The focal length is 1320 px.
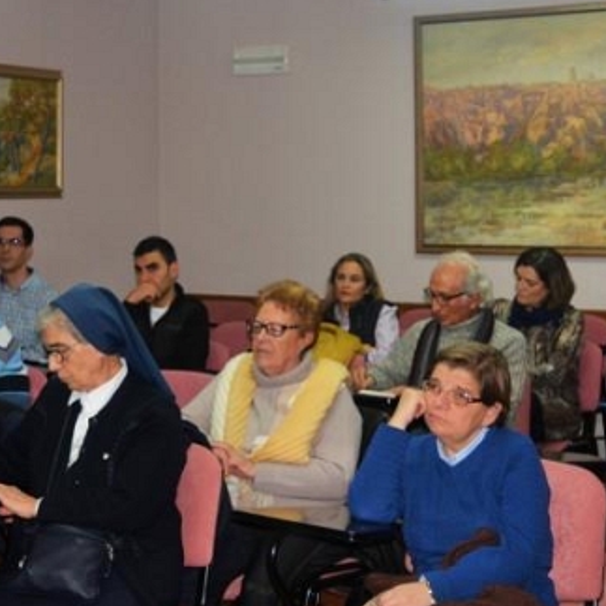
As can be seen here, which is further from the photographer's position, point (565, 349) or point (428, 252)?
point (428, 252)

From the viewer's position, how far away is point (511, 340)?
5.08 m

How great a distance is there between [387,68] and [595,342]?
2161mm

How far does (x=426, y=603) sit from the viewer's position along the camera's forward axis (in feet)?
10.0

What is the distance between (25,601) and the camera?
3329mm

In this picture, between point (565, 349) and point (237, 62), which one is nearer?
point (565, 349)

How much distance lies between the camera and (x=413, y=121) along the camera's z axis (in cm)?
792

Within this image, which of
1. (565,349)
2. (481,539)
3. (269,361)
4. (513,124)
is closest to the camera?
(481,539)

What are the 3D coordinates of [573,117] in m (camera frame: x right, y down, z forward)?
(1.53, -1.05, 7.50)

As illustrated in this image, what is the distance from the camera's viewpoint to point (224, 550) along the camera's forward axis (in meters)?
3.64

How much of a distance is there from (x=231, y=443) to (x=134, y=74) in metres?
4.61

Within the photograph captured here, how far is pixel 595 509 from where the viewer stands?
129 inches

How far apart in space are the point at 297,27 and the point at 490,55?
4.20 ft

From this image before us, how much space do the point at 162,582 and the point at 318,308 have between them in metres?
1.26

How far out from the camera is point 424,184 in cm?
792

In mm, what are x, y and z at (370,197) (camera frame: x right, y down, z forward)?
(414, -646, 8103)

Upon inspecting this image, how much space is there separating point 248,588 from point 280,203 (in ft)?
15.2

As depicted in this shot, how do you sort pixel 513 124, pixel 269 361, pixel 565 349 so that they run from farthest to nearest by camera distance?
pixel 513 124 > pixel 565 349 > pixel 269 361

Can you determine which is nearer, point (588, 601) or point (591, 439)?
point (588, 601)

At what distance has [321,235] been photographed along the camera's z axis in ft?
27.0

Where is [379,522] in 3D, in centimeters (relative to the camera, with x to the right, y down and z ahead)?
(20, 56, 345)

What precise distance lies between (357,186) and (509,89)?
112 centimetres

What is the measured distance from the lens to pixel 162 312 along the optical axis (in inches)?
255
